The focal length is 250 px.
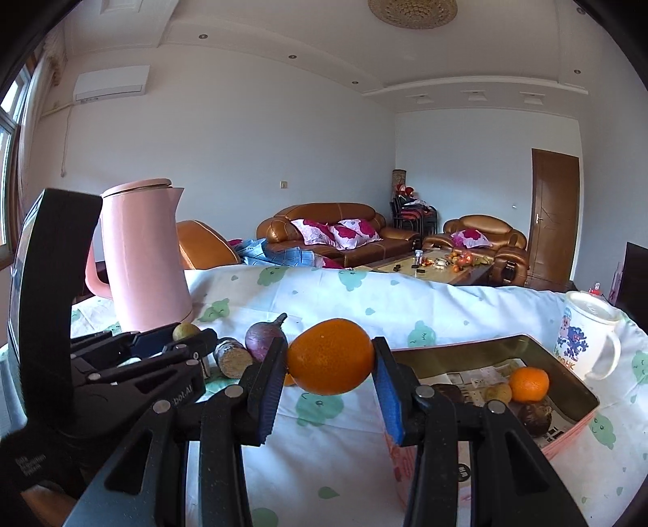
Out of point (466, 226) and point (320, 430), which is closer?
point (320, 430)

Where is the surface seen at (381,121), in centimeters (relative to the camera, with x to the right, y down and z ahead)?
(99.8, -289.6, 381.7)

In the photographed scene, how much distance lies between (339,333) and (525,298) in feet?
1.217

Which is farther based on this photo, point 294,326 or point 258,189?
point 258,189

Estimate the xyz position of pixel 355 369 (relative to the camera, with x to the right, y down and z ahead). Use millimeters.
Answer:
(12, 38, 99)

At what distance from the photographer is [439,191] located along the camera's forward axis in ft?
12.757

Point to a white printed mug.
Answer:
(587, 340)

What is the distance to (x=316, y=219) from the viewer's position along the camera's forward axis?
290.1 cm

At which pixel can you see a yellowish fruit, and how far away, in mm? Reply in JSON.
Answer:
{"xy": [498, 392], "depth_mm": 178}

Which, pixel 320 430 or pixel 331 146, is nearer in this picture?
pixel 320 430

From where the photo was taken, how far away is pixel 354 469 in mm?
146

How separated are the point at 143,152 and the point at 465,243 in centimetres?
391.6

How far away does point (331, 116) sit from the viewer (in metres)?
3.071

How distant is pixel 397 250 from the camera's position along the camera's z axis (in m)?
3.010

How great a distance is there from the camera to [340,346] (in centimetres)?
10.1

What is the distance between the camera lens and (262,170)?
2.617 metres

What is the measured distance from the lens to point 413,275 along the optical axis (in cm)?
163.3

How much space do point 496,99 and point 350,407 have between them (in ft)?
14.699

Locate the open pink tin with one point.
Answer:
(565, 397)

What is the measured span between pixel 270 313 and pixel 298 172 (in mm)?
2965
